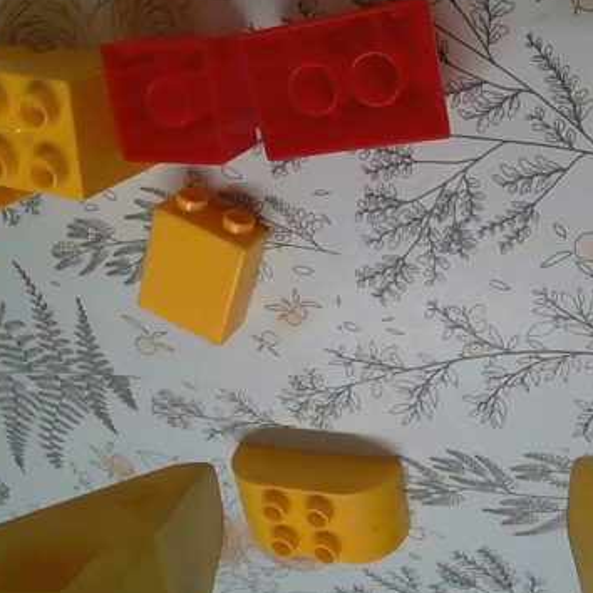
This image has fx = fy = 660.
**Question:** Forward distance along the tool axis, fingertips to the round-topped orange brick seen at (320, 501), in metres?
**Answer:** About 0.091 m, forward only.

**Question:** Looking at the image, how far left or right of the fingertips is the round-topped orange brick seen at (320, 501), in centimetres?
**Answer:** Maybe 2.3 cm left.

